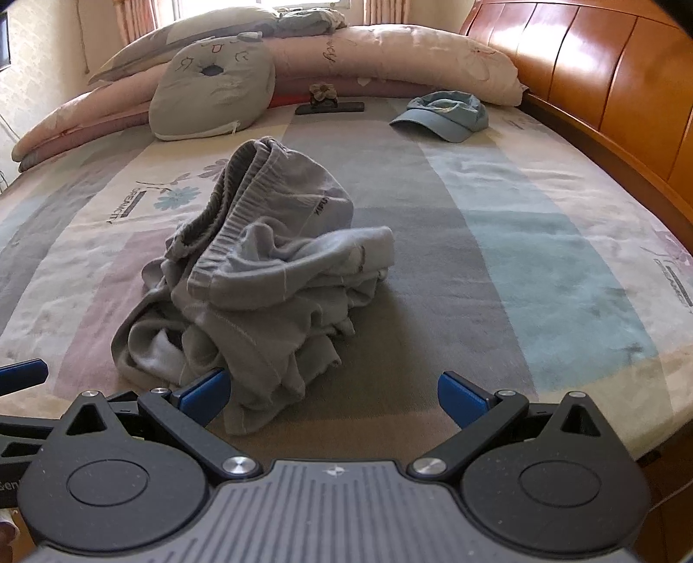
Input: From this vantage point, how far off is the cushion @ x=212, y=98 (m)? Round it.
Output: 0.57
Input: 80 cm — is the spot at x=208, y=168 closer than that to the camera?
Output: yes
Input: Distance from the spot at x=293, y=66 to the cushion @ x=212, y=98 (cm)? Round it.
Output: 26
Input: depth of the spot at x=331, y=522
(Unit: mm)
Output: 44
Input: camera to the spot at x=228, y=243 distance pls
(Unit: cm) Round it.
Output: 17
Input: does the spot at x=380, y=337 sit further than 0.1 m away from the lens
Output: yes
